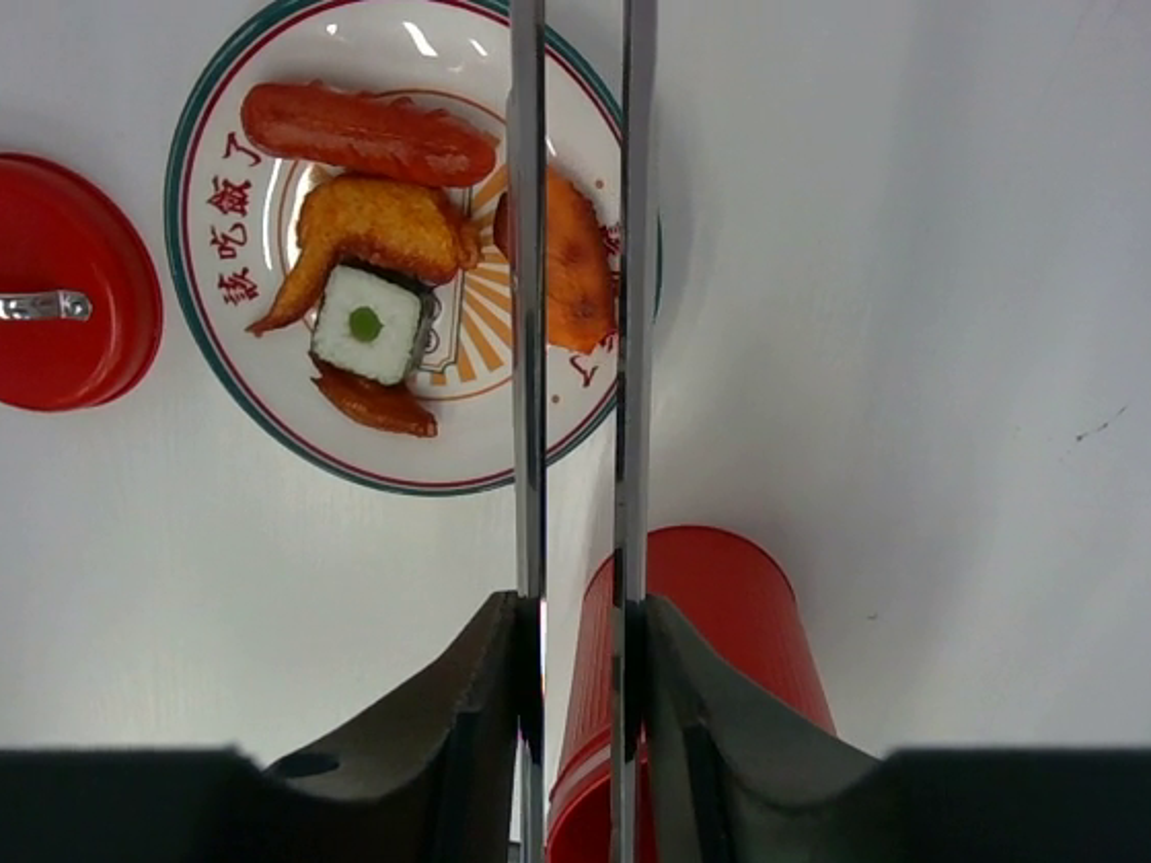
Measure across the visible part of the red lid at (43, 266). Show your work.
Physical size ≈ 10.5 cm
Edges: (43, 161), (43, 409)
Size in pixels = 409 - 161 = 248 px
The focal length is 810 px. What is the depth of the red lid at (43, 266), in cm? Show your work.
Depth = focal length · physical size / size in pixels = 810 · 10.5 / 248 = 34.3 cm
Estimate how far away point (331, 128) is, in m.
0.29
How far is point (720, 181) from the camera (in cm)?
31.8
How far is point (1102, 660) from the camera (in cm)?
39.3
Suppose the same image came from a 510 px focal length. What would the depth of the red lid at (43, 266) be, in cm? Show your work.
Depth = focal length · physical size / size in pixels = 510 · 10.5 / 248 = 21.6 cm
